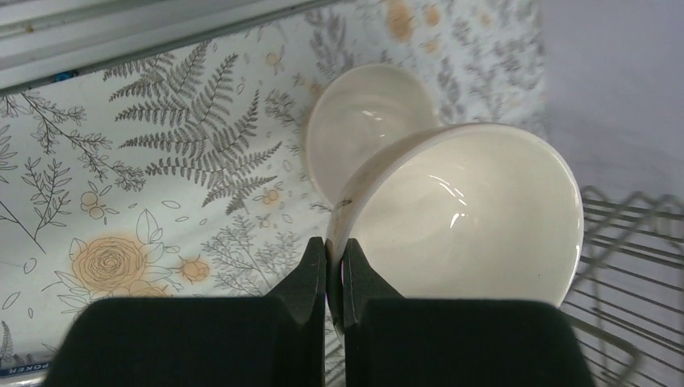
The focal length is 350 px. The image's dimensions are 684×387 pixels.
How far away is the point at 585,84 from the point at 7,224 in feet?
1.700

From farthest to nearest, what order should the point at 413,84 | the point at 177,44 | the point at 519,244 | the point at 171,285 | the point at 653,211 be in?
the point at 653,211 → the point at 413,84 → the point at 171,285 → the point at 177,44 → the point at 519,244

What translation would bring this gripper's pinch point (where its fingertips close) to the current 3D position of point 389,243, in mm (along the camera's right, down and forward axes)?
(26, 6, 31)

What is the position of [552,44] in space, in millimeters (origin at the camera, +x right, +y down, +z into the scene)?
(236, -172, 387)

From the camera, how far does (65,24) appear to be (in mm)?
215

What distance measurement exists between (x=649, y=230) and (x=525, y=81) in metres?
0.207

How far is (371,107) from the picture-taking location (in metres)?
0.291

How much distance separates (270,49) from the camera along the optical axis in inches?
10.35

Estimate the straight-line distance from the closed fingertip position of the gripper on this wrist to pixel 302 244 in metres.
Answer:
0.165

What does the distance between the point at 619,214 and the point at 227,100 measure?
42.2 cm

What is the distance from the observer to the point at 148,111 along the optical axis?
0.234 meters

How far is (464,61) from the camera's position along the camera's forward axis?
35.2cm

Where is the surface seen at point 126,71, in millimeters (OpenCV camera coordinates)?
(-142, -82, 224)

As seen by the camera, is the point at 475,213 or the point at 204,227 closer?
the point at 475,213

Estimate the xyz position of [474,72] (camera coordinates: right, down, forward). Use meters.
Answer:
(0.137, -0.131, 0.361)

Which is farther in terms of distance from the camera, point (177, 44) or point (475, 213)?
point (177, 44)

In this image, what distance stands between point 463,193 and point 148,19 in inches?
9.26

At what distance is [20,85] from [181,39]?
0.319 ft

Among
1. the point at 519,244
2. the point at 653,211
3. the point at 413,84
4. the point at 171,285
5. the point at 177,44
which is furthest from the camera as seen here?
the point at 653,211

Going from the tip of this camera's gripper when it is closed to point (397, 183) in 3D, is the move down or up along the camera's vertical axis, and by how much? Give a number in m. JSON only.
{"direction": "up", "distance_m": 0.026}

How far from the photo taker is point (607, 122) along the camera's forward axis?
1.218 ft

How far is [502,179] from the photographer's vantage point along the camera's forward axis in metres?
0.165

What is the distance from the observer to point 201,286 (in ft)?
0.901

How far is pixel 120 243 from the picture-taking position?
243mm

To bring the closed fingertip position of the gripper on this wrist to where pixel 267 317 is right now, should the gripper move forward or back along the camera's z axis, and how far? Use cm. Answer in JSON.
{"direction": "back", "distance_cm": 11.5}

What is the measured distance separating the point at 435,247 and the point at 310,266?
0.330 ft

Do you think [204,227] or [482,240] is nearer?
[482,240]
